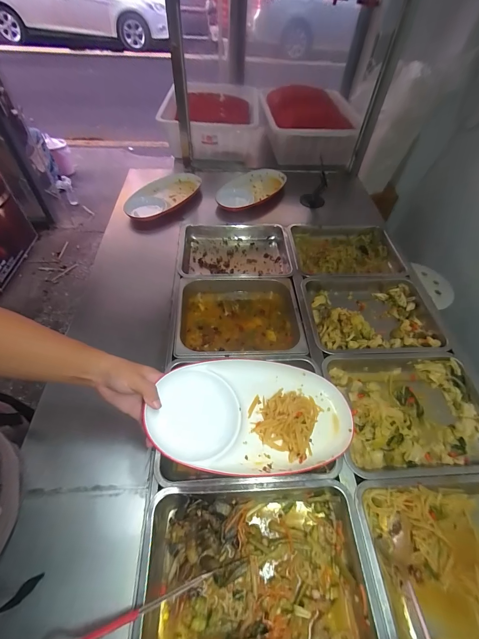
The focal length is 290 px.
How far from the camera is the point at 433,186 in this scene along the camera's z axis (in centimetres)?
155.9

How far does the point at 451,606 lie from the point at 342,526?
0.190 m

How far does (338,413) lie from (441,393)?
332 millimetres

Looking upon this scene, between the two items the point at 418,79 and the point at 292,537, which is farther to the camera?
the point at 418,79

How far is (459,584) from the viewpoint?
0.477 meters

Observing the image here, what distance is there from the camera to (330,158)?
1255 millimetres

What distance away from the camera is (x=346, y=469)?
54.1 cm

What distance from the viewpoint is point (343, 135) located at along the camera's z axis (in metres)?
1.161

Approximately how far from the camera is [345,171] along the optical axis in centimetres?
123.3

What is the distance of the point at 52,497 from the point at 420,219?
6.474 ft

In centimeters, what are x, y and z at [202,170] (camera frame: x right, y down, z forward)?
(-16.2, -64.3, 124.5)

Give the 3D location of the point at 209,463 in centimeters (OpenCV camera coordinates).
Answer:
(-4.2, 19.8, 39.7)

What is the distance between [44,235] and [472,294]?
9.403 ft

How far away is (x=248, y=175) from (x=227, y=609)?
4.218 ft

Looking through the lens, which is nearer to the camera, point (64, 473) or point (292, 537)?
point (292, 537)

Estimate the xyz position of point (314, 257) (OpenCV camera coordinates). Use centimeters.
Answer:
(24.9, -20.6, 96.0)

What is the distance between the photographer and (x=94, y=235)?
2121 mm

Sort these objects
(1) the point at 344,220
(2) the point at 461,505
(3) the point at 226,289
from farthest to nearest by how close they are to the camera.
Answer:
(1) the point at 344,220
(3) the point at 226,289
(2) the point at 461,505

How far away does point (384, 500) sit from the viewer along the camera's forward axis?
51.4cm

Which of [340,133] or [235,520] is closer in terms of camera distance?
[235,520]

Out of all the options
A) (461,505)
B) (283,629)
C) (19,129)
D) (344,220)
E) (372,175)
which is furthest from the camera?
(19,129)

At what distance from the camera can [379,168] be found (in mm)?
1391

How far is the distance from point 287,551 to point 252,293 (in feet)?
1.964
